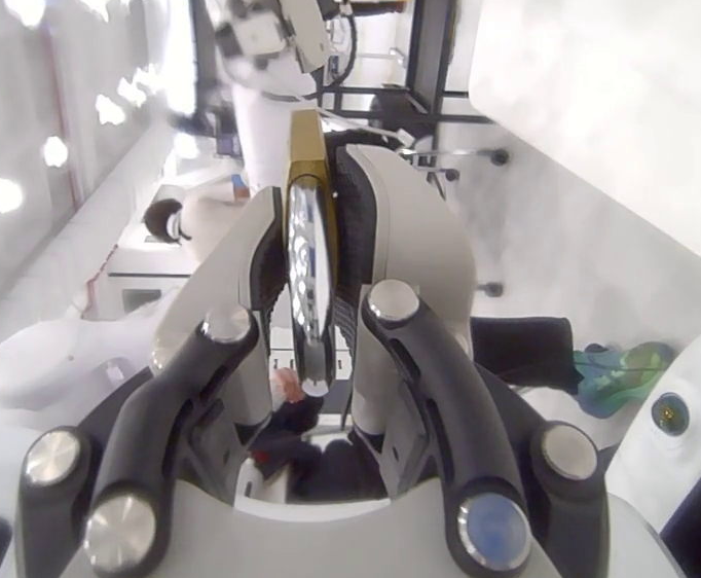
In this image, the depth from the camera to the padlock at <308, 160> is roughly 10.5 cm.
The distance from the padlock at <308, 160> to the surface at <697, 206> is 27.1 cm.
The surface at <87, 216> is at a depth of 472.4 cm.
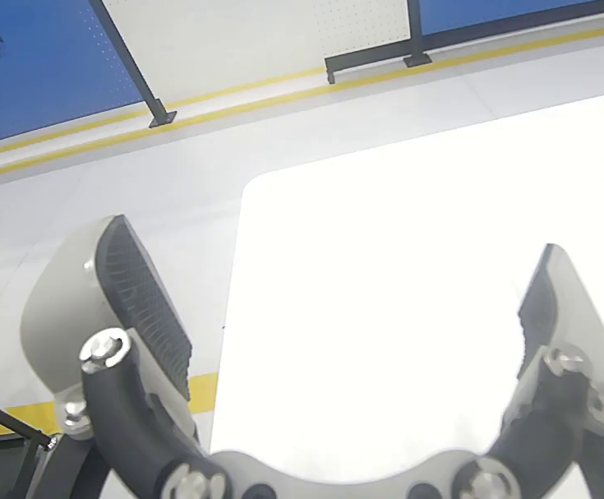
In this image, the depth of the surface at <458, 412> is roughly 25.8 cm.
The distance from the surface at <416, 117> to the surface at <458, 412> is 156.0 cm.
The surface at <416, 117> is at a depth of 161.2 cm.
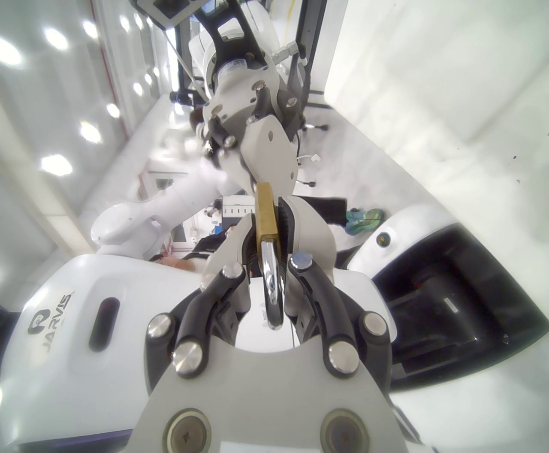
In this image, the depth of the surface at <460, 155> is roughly 21.3 cm.
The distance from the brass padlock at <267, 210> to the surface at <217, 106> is 12.5 cm.
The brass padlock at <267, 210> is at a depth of 10.6 cm.
